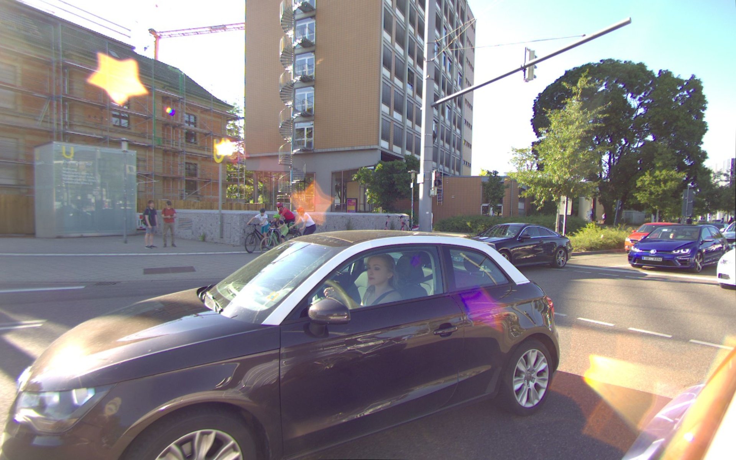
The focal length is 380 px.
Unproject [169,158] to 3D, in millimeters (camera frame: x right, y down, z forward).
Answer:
(-15829, -5262, 31105)

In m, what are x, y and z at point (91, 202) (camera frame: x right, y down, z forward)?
(-12.88, -1.05, 18.05)

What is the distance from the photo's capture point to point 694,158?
40967 mm

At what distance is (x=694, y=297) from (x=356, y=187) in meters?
37.0

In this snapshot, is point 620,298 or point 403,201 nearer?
point 620,298

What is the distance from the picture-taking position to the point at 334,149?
40.1 meters

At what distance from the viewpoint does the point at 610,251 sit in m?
17.7

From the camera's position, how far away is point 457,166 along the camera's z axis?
6848 centimetres

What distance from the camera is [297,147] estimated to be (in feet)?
130

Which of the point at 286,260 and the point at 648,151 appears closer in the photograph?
the point at 286,260

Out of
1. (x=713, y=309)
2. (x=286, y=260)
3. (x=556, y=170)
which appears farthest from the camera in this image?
(x=556, y=170)

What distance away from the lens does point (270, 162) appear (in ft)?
145

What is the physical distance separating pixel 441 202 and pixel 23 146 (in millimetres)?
32761

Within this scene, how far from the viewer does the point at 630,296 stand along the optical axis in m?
7.57

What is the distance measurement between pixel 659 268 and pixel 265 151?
39.5m

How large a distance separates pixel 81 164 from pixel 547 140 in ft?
72.4

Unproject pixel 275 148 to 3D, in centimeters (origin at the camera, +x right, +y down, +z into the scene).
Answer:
(-1001, -850, 4333)

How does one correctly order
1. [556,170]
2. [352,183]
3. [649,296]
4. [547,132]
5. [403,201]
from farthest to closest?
[352,183]
[403,201]
[556,170]
[547,132]
[649,296]

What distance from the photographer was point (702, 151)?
1555 inches

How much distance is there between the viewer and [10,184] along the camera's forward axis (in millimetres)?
22068

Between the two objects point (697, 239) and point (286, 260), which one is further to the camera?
point (697, 239)

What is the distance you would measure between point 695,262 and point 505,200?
26100 mm

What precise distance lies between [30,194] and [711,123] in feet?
187
